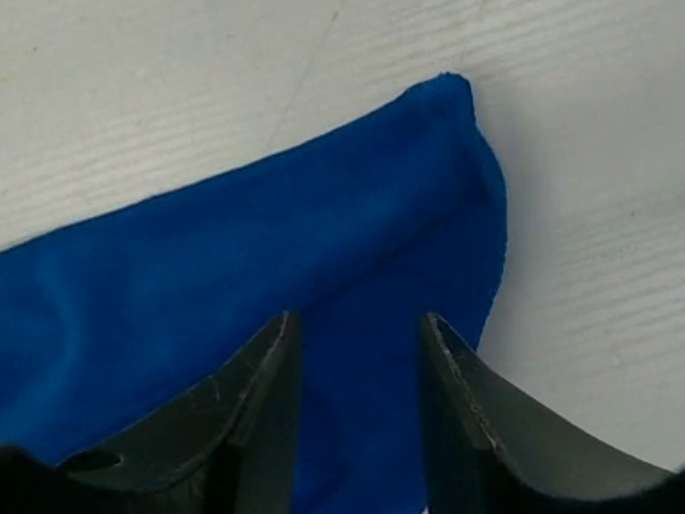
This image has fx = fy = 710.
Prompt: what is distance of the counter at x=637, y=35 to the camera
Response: Somewhere near 20.8 cm.

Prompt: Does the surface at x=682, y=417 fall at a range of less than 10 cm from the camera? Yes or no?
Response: no

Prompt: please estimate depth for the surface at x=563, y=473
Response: It's about 7.0 cm away.

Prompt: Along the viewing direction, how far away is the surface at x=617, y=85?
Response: The surface at x=617, y=85 sits about 21.3 cm away.

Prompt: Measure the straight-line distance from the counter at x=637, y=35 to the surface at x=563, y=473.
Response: It comes to 17.7 cm.

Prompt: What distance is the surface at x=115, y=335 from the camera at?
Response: It's roughly 25.4 cm from the lens.

